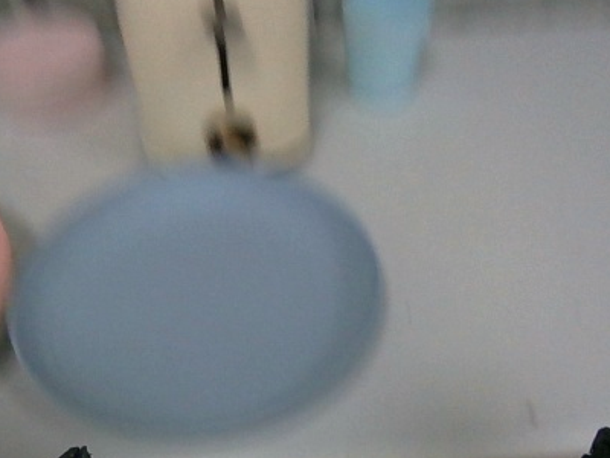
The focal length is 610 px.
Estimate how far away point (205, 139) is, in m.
0.439
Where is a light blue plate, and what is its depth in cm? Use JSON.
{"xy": [200, 299], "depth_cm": 43.1}
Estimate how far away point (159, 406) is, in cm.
36.6
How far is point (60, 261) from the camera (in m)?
0.436
